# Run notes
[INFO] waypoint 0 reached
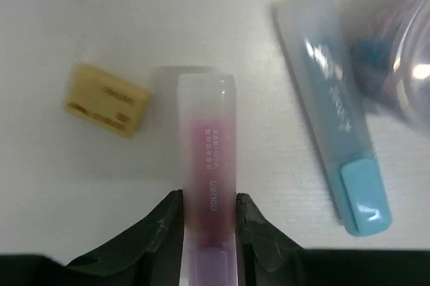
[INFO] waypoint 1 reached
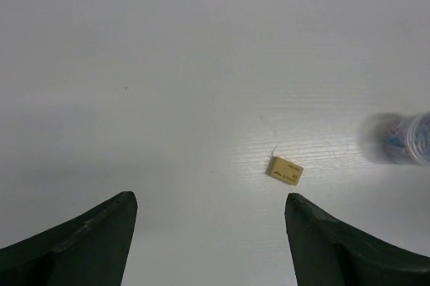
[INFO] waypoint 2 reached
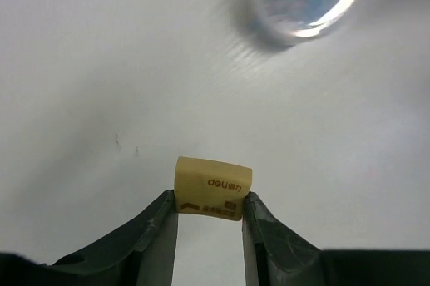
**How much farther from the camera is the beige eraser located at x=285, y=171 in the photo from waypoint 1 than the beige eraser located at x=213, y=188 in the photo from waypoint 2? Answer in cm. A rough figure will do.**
22 cm

